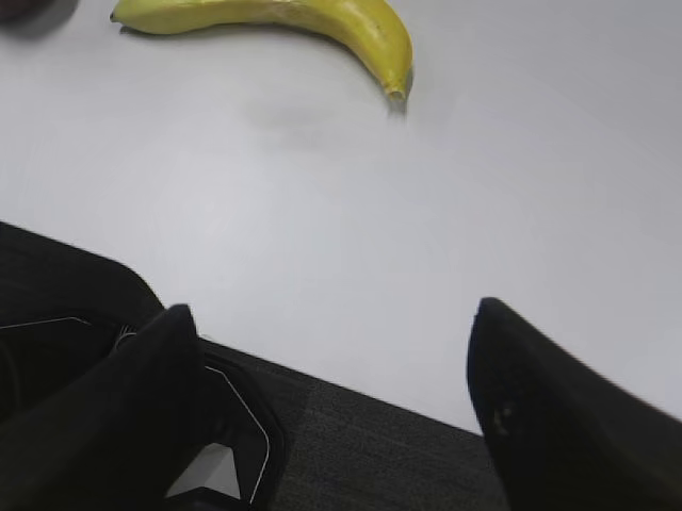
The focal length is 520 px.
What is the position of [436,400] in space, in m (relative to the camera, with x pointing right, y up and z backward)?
(0.055, -0.097, -0.308)

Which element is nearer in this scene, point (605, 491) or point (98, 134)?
point (605, 491)

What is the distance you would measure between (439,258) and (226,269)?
13.2 cm

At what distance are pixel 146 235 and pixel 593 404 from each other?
0.29 metres

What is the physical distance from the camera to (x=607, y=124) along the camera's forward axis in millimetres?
350

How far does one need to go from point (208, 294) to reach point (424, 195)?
0.15m

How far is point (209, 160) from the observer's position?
1.094 feet

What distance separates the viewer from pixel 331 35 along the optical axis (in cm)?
34.2

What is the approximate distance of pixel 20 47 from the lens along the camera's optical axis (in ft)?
1.13

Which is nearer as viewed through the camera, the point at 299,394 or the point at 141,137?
the point at 141,137

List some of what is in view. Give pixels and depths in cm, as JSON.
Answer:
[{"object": "banana", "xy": [289, 19], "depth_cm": 33.9}]

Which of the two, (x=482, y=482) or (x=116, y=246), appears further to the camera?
(x=482, y=482)

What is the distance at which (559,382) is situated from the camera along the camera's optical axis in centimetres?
8.4

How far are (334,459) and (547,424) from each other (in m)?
1.13

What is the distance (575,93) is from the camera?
0.35 meters

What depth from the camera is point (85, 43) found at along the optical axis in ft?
1.14

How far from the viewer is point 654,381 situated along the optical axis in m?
0.32

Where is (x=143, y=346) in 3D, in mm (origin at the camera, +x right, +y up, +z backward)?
(-37, -20, -97)
